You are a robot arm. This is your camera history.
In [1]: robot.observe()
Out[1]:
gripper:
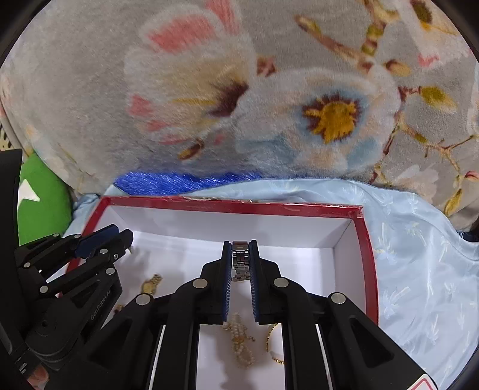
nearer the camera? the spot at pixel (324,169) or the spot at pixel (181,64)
the spot at pixel (181,64)
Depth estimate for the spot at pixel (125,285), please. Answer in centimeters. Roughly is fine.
22 centimetres
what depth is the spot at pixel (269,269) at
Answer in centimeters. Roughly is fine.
9 centimetres
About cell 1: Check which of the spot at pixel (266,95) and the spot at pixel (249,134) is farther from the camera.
the spot at pixel (249,134)
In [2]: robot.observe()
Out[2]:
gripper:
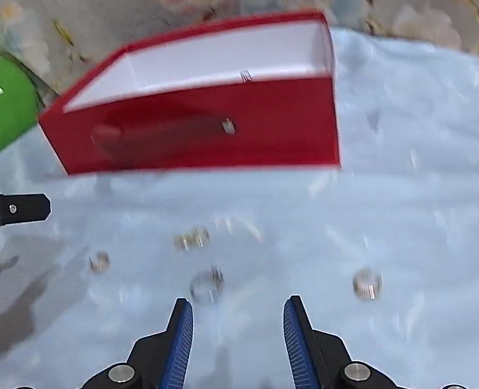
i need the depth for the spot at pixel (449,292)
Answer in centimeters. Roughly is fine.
18 centimetres
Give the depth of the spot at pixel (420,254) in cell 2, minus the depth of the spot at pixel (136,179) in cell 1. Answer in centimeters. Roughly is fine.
-11 centimetres
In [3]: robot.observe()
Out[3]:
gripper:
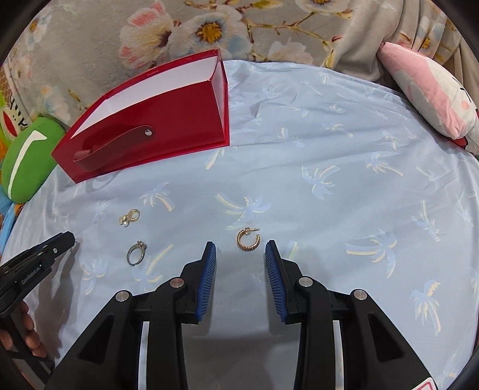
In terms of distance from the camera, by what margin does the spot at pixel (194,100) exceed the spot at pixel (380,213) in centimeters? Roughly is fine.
5 centimetres
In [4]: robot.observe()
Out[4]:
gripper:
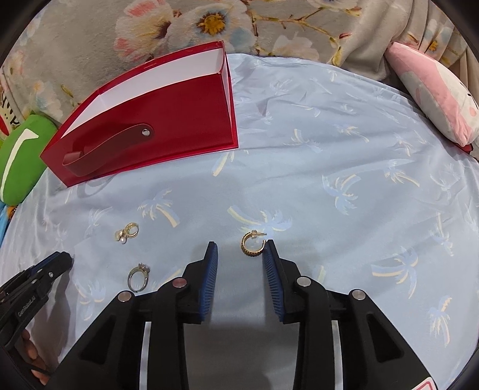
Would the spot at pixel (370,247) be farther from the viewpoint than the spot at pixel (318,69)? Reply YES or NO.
NO
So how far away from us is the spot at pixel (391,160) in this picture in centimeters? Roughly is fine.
17 centimetres
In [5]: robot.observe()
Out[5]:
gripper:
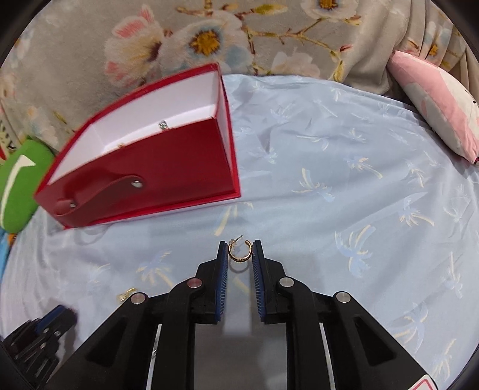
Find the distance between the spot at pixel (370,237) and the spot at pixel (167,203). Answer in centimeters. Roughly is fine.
21 centimetres
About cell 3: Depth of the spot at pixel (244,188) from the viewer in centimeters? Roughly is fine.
18 centimetres
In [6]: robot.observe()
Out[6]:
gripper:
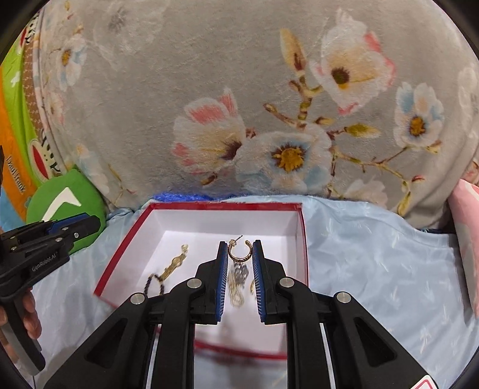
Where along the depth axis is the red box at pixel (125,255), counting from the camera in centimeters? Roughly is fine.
30 centimetres
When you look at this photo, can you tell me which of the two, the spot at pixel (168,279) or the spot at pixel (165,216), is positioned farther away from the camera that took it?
the spot at pixel (165,216)
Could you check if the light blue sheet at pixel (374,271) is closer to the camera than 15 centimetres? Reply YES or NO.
NO
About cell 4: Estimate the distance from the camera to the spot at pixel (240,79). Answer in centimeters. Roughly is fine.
33 centimetres
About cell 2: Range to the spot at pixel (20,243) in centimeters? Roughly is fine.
30 centimetres
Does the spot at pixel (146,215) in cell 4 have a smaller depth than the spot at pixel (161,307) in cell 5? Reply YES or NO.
NO
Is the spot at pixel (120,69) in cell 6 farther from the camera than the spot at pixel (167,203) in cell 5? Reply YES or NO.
YES
